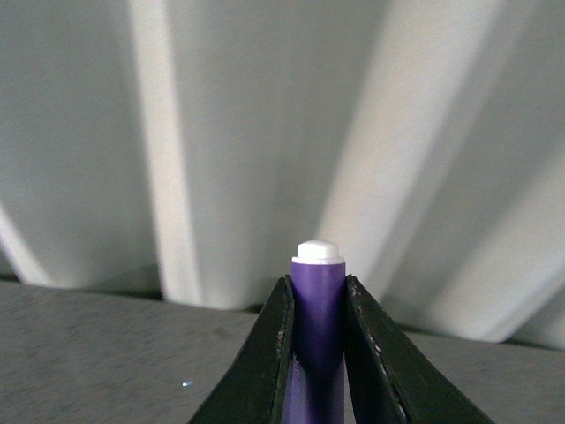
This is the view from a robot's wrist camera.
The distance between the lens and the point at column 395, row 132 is 21.5 centimeters.
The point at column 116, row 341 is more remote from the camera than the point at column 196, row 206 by 5.4 centimeters.
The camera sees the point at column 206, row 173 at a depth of 24.9 centimeters.
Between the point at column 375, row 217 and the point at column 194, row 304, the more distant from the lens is the point at column 194, row 304.
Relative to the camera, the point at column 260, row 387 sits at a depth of 6.1 centimeters.
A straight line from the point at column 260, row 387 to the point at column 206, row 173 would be 20.4 centimeters long.
